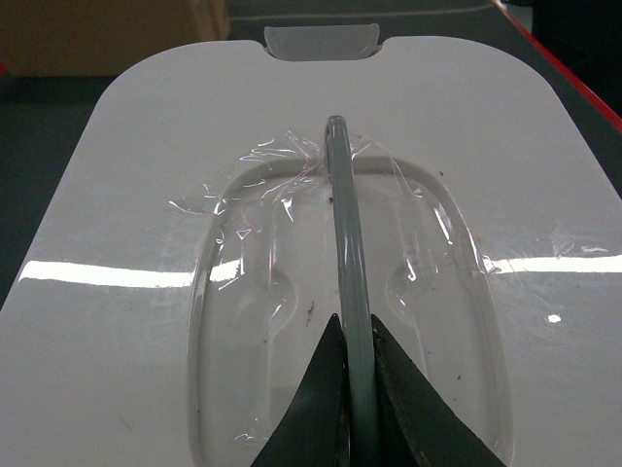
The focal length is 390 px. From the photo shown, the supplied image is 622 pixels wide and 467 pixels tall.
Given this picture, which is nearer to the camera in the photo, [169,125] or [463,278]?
[463,278]

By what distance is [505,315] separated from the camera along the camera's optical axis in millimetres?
125

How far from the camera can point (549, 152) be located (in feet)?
0.548

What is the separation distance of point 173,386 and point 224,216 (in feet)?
0.206

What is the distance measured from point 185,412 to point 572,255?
13.8 cm

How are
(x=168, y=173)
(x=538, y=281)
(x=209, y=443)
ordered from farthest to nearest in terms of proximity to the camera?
(x=168, y=173) > (x=538, y=281) > (x=209, y=443)

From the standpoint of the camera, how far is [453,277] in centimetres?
13.3

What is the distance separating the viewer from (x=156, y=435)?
0.358ft

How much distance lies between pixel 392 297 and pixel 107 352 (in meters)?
0.092

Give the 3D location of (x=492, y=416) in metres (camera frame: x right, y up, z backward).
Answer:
(0.049, -0.050, -0.111)

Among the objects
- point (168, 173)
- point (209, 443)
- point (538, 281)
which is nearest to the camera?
point (209, 443)

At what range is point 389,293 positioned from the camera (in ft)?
0.434

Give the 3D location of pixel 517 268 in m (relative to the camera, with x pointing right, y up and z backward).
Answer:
(0.068, -0.009, -0.135)

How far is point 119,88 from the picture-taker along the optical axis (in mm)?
193

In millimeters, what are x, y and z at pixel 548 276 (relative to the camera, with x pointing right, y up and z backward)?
(78, -11, -133)

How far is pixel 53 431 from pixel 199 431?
0.041m

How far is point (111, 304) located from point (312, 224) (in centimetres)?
7.3

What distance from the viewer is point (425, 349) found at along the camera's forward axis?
121mm

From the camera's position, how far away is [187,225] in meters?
0.147

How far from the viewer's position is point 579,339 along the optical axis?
0.121 metres

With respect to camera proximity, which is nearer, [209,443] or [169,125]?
[209,443]

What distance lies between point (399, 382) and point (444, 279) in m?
0.069

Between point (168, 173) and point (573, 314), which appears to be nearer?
point (573, 314)
